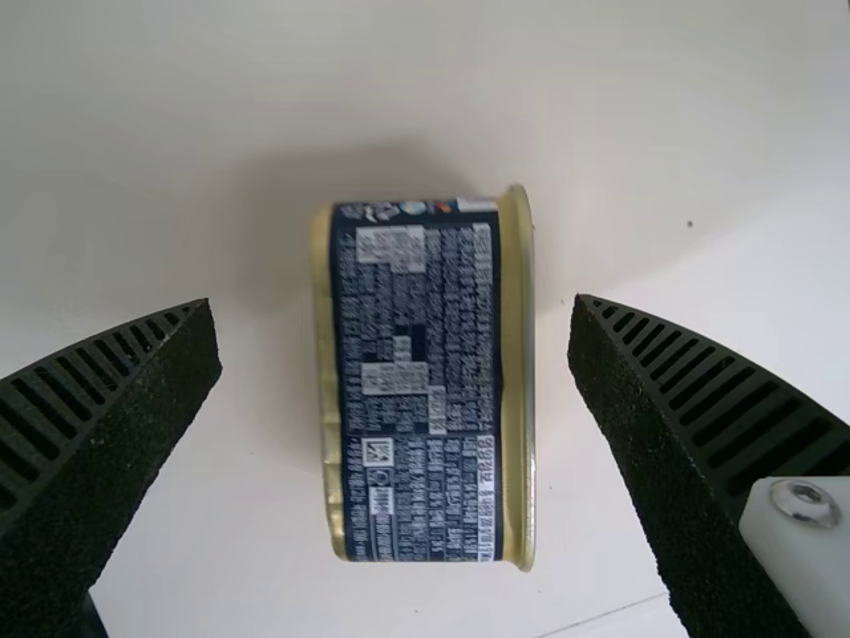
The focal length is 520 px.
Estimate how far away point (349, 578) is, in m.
0.18
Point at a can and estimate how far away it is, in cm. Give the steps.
Position in the image: (423, 282)
Endpoints: (421, 200), (424, 562)
Size in the image = √((424 − 421)² + (562 − 200)²) = 362 px
Actual size ≈ 8.5 cm
Distance = focal length × actual size / size in the image = 520 × 8.5 / 362 = 12.2 cm
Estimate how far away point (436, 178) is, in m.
0.16
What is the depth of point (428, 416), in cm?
11.9
